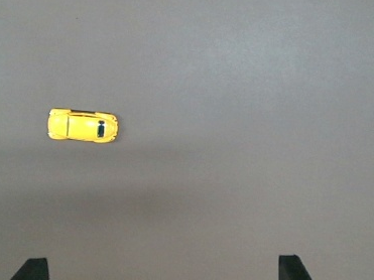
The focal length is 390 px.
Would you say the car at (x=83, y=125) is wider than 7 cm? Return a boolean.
False
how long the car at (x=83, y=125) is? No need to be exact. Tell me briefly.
Roughly 11 cm.
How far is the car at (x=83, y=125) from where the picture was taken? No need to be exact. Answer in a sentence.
It's roughly 58 cm from the lens.
